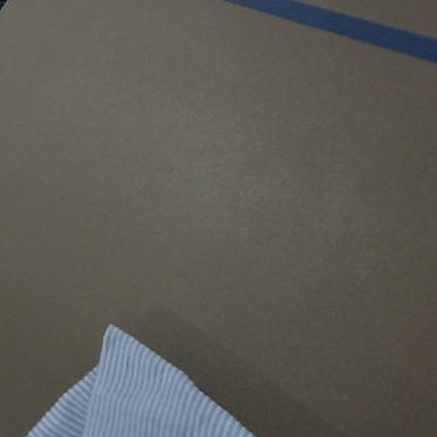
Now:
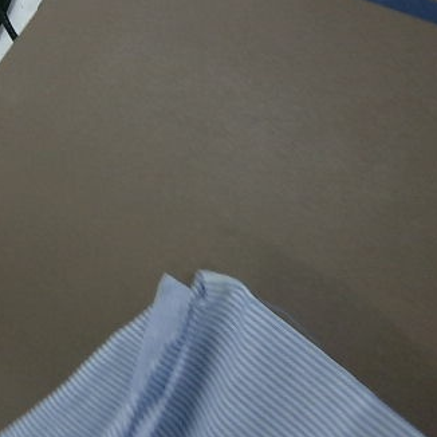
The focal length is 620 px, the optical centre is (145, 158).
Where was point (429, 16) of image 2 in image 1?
[369, 37]
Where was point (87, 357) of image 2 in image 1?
[31, 419]
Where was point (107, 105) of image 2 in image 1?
[48, 144]
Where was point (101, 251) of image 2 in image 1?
[43, 301]
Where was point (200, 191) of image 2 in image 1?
[145, 230]
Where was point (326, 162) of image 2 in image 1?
[273, 194]
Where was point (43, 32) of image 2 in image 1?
out of view
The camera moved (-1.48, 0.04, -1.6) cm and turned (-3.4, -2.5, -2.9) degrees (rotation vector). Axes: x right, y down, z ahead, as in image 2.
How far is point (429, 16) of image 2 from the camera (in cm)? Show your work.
Match in image 1: (369, 37)
Lens distortion: small
Corrected for the turn = (369, 37) rotated by (3.4, 2.5, 2.9) degrees = (410, 8)
Parallax in x = 410 - 429 = -19 px
Pixels from centre = 410 - 145 = 265 px
Depth = (focal length × move right - pixels from centre × move ahead) / parallax = (620 × (-1.48) - 265 × (-1.6)) / (-19) = (-917.6 - (-424)) / (-19) = -493.6 / (-19) = 26.0 cm
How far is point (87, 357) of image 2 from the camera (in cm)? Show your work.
Match in image 1: (31, 419)
Lens distortion: small
Corrected for the turn = (31, 419) rotated by (3.4, 2.5, 2.9) degrees = (49, 370)
Parallax in x = 49 - 87 = -38 px
Pixels from centre = 49 - 145 = -96 px
Depth = (focal length × move right - pixels from centre × move ahead) / parallax = (620 × (-1.48) - (-96) × (-1.6)) / (-38) = (-917.6 - 153.6) / (-38) = -1071.2 / (-38) = 28.2 cm
